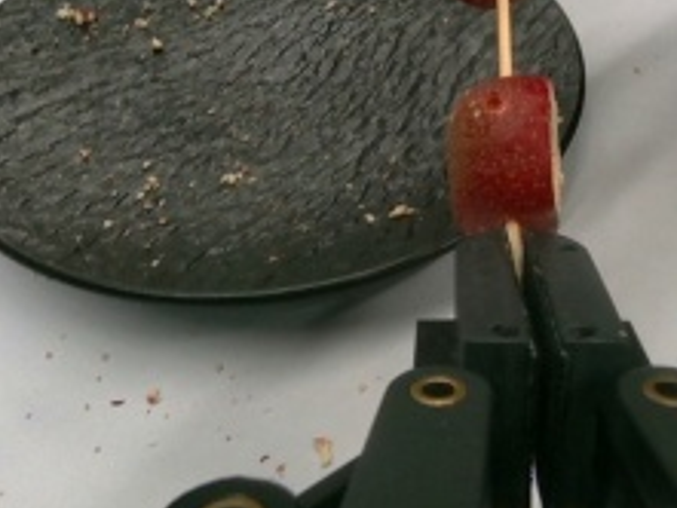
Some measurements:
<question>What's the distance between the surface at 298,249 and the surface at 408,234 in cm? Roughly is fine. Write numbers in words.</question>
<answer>three centimetres</answer>
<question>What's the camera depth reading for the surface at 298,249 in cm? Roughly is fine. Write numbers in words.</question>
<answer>eighteen centimetres</answer>
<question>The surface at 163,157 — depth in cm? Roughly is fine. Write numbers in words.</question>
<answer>twenty-two centimetres</answer>
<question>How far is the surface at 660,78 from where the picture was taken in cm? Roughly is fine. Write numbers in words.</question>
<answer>twenty-four centimetres</answer>
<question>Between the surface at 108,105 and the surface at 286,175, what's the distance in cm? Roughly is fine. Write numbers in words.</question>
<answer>seven centimetres</answer>
